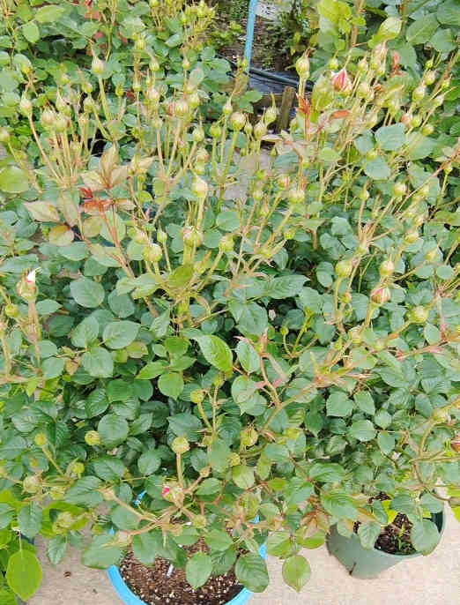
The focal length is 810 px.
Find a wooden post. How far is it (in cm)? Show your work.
Position in the image: (285, 108)
Edge pixels: (279, 131), (291, 86)
Apparent size = sqrt((291 - 279)^2 + (131 - 86)^2) = 47 px
True size ≈ 13.7 cm
Depth = focal length * true size / apparent size = 810 * 13.7 / 47 = 236.1 cm
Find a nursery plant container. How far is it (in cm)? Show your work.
Position in the image: (368, 556)
Edge pixels: (330, 554), (441, 534)
Apparent size = sqrt((441 - 330)^2 + (554 - 534)^2) = 113 px
True size ≈ 20.0 cm
Depth = focal length * true size / apparent size = 810 * 20.0 / 113 = 143.4 cm
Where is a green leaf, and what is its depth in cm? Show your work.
Position in the image: (285, 287)
Edge pixels: (263, 292), (306, 280)
Apparent size = sqrt((306 - 263)^2 + (292 - 280)^2) = 45 px
True size ≈ 5.5 cm
Depth = focal length * true size / apparent size = 810 * 5.5 / 45 = 99.0 cm
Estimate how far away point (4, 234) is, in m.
1.070
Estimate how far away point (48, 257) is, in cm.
110.2
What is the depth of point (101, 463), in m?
1.000
